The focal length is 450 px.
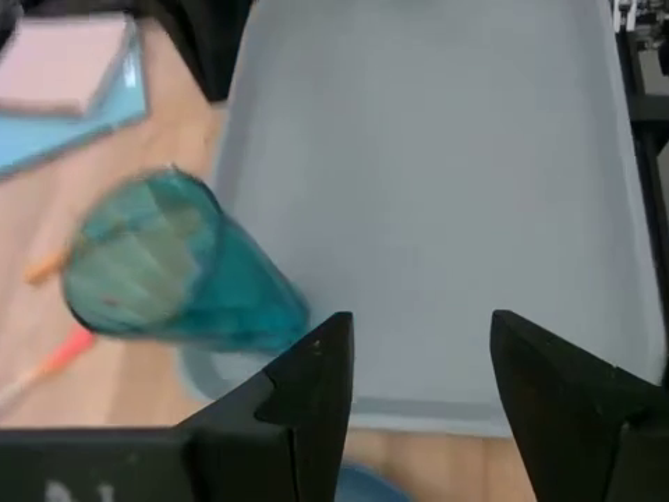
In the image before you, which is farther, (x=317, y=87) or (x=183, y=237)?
(x=317, y=87)

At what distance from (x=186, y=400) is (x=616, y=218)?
13.90 inches

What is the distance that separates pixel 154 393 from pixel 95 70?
37.0 centimetres

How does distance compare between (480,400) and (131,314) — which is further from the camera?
(480,400)

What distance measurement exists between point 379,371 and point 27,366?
0.33 m

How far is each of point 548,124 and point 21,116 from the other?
57.9cm

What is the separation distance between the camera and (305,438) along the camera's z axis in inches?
2.55

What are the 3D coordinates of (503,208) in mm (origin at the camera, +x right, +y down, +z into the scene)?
(132, -33, 340)

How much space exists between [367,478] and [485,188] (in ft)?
0.75

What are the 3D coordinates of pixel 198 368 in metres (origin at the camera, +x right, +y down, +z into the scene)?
(-0.105, 0.093, 0.366)

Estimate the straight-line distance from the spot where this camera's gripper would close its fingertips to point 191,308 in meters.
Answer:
0.15

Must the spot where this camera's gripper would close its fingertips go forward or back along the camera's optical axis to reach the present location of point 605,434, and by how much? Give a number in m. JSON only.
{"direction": "back", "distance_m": 0.051}

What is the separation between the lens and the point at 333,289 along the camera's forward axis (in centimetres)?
36.2

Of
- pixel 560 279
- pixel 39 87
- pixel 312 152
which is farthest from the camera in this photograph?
pixel 39 87

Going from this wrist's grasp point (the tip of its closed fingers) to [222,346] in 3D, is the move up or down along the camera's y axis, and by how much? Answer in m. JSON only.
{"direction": "down", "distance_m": 0.039}

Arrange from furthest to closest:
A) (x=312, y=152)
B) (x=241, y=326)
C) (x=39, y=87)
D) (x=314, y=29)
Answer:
(x=39, y=87)
(x=314, y=29)
(x=312, y=152)
(x=241, y=326)

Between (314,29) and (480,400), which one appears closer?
(480,400)

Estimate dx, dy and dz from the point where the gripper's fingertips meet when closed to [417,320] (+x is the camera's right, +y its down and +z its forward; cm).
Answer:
(4.0, 3.1, 22.3)

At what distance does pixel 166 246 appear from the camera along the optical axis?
24.4 centimetres

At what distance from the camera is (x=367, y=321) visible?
0.34 metres

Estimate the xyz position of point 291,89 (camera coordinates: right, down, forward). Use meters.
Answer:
(-0.041, -0.159, 0.454)

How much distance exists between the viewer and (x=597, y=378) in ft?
0.21

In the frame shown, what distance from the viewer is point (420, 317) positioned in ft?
1.09

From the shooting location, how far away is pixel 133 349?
40.8cm

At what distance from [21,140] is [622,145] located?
2.012 ft

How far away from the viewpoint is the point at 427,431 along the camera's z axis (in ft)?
0.93

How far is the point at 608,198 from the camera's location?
1.003ft
